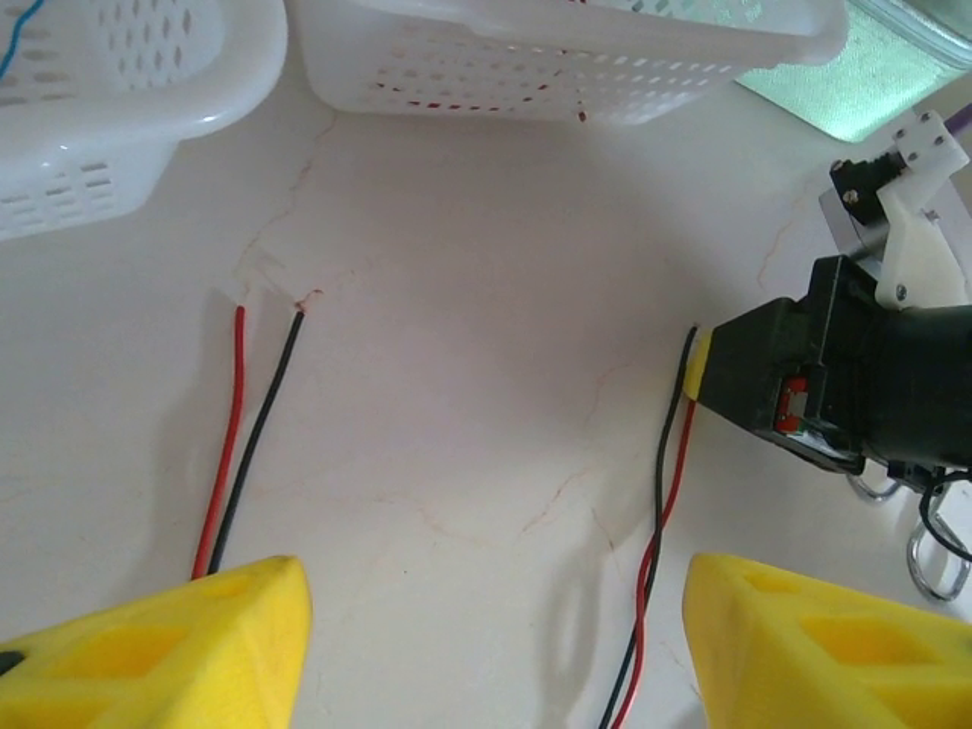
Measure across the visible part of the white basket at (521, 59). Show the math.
True size ≈ 22.2 cm
Edges: (306, 61), (825, 61)
Size in pixels = 825 - 306 = 519 px
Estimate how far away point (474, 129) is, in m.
0.300
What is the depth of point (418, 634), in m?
0.223
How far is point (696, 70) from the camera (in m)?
0.261
